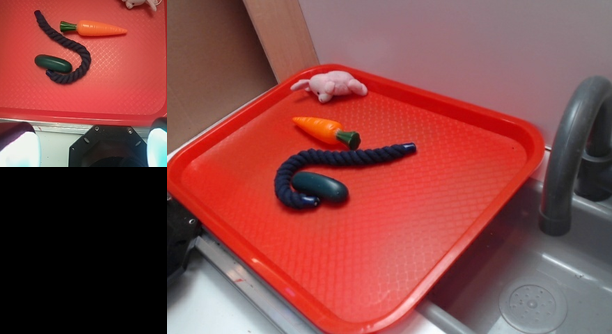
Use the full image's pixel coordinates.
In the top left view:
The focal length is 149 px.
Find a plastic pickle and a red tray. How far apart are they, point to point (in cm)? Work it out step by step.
Plastic pickle: pixel (53, 64), depth ~ 27.5 cm
Red tray: pixel (140, 93), depth ~ 28.2 cm
Offset across the image ~ 17.5 cm
Depth offset = 28.2 - 27.5 = 0.7 cm
Total distance = sqrt(offset across the image**2 + depth offset**2) = sqrt(17.5**2 + 0.7**2) = 17.5 cm
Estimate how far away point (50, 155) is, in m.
0.28
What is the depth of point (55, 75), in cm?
28.1
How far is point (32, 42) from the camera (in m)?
0.30
